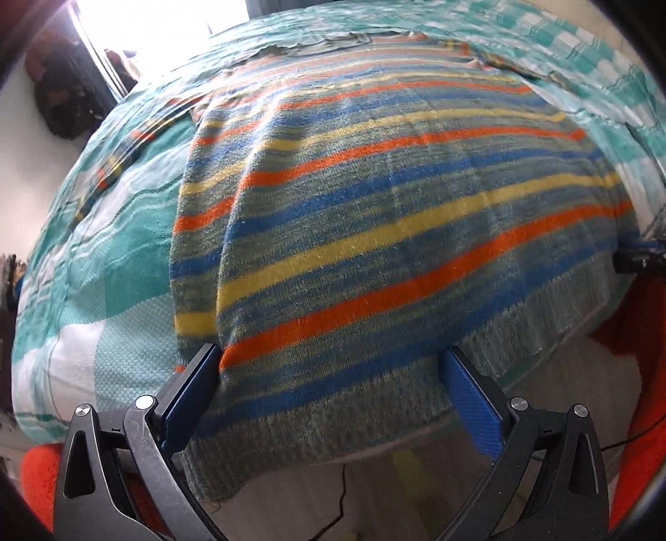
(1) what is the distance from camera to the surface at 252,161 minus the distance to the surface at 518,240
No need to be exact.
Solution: 3 centimetres
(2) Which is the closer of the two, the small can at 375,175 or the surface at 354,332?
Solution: Not found
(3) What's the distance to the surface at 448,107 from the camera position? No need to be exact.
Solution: 15 centimetres
